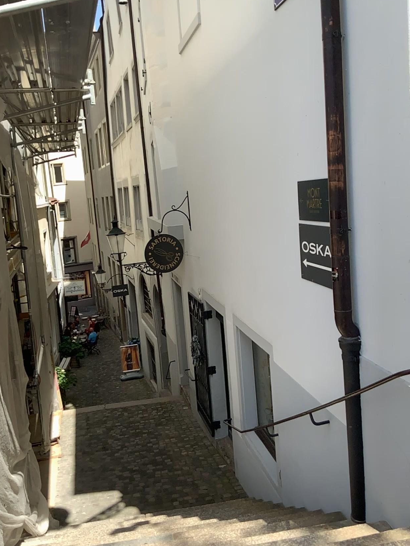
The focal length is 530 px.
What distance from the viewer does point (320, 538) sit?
2.76 meters

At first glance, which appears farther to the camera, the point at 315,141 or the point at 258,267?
the point at 258,267

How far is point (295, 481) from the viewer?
4.51m

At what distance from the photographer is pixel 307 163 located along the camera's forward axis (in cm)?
353

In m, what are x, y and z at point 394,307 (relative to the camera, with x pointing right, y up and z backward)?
(0.96, -0.18, -2.70)

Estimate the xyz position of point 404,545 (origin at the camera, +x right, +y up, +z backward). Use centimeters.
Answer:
(85, -117, -231)

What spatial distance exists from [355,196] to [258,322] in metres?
2.18

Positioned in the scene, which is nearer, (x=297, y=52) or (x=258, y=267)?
(x=297, y=52)

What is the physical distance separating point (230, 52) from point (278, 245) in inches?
75.7

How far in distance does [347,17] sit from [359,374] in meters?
1.99

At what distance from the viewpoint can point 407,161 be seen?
241cm

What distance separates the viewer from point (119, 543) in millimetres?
3591

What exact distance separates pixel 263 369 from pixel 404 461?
2.32 metres

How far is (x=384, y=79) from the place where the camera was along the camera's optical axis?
2542mm

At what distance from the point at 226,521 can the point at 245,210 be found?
2604 mm

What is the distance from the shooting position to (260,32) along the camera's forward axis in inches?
162

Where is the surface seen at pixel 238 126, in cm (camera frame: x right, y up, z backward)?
(30, 134, -481)

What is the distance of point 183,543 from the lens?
3.32 metres

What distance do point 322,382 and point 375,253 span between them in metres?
1.28

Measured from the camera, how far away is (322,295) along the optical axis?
3586 mm
